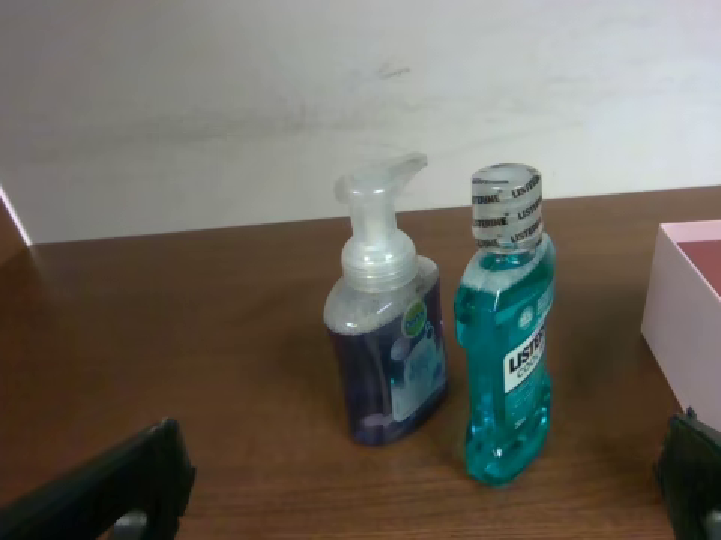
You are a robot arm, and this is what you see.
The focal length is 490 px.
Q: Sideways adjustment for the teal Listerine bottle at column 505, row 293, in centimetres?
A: I'd say 3.4 centimetres right.
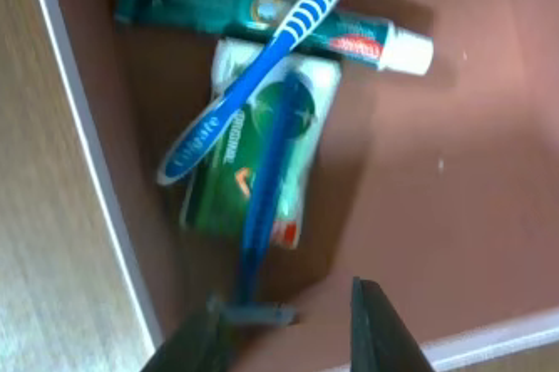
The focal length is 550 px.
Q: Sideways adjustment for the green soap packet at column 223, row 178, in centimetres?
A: I'd say 2.1 centimetres left.
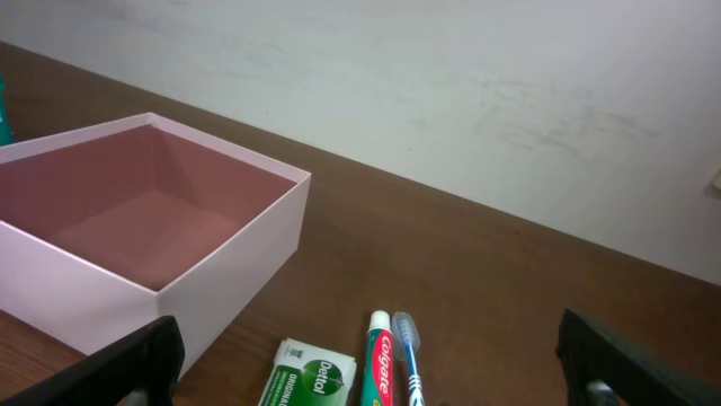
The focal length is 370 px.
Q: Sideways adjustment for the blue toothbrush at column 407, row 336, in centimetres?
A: I'd say 4.0 centimetres right.
